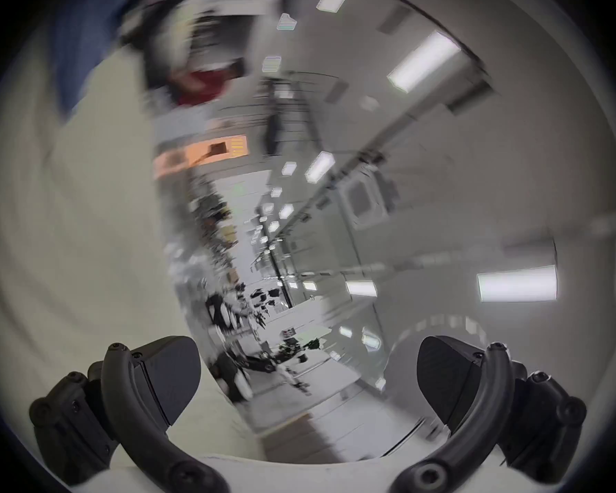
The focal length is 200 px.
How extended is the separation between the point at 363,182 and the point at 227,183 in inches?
220.42

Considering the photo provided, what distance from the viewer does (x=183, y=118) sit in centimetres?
197.6

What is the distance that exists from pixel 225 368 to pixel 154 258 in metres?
1.936

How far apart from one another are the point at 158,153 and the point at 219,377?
363.2 cm

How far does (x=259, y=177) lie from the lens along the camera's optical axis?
7.403m

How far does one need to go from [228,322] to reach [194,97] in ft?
12.560

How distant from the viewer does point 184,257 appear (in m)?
3.243

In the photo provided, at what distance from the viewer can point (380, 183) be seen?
10.605 feet

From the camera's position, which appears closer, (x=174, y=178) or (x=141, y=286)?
(x=141, y=286)

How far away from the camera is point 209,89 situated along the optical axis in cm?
135.4

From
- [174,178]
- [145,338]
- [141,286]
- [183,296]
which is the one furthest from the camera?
[174,178]

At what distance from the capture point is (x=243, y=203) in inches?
285.63

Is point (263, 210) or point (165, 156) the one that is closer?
point (165, 156)

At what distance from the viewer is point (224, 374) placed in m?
1.947

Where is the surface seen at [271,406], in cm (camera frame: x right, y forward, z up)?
(-54.8, 226.2, -238.1)

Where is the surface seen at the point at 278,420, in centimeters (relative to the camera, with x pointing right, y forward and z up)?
(-40.4, 197.2, -237.1)

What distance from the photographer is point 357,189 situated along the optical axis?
359.5 centimetres

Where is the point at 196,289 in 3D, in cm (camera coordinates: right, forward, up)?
(-213.8, 332.6, -82.8)

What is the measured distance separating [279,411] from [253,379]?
1.341 metres

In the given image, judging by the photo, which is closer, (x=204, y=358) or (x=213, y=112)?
(x=204, y=358)

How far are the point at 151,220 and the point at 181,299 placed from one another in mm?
1934

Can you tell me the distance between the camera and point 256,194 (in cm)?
743.4

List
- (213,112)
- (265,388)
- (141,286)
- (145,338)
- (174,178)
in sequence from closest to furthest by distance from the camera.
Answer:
(145,338)
(141,286)
(265,388)
(174,178)
(213,112)
